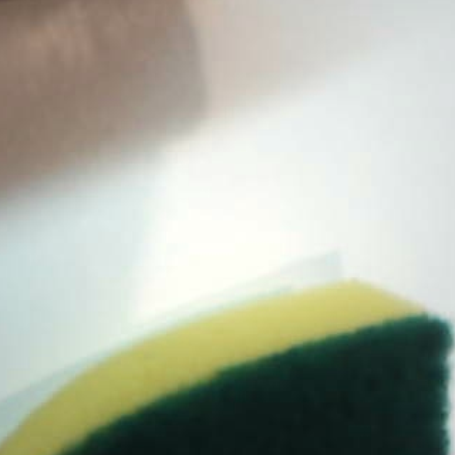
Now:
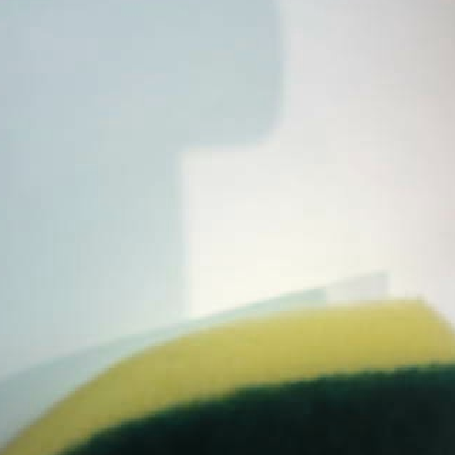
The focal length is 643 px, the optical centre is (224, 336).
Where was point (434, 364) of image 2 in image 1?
moved
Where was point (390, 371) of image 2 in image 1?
moved
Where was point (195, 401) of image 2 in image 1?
moved
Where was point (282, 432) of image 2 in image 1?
moved
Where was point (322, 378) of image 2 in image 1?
moved
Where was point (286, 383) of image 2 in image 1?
moved
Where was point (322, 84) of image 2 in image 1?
out of view
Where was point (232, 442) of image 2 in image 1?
moved
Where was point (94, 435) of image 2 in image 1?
moved
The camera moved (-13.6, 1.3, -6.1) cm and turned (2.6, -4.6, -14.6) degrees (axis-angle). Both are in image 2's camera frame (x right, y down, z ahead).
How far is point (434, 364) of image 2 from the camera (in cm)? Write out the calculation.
Match in image 1: it moved, so can't triangulate
Estimated depth: about 8.9 cm
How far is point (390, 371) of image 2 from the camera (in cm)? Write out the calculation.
Match in image 1: it moved, so can't triangulate
Estimated depth: about 8.7 cm
